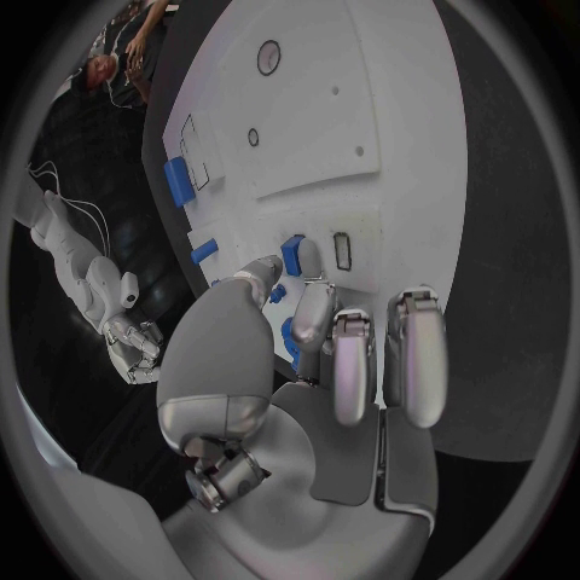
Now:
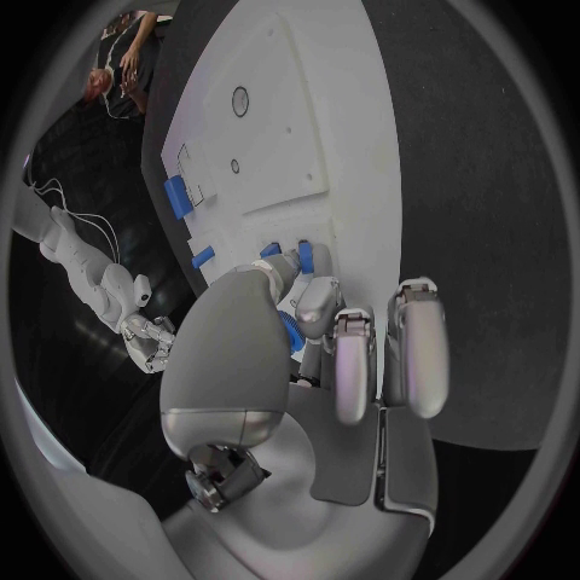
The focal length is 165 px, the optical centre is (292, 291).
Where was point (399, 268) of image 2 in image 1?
[452, 276]
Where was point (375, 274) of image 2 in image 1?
[424, 281]
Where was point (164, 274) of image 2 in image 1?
[162, 270]
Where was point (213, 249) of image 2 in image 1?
[216, 243]
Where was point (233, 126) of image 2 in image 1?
[256, 88]
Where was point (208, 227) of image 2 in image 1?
[212, 217]
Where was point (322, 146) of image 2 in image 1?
[375, 117]
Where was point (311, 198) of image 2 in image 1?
[354, 180]
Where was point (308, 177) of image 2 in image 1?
[358, 150]
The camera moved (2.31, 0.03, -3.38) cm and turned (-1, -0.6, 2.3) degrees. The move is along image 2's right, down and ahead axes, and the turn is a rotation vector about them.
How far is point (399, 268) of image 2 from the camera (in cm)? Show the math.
Same point in image 1: (452, 276)
Lens distortion: too large to triangulate
Depth by eye ≈ 10.8 cm
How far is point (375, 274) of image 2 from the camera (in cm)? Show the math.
Same point in image 1: (424, 281)
Lens distortion: too large to triangulate
Depth by eye ≈ 12.3 cm
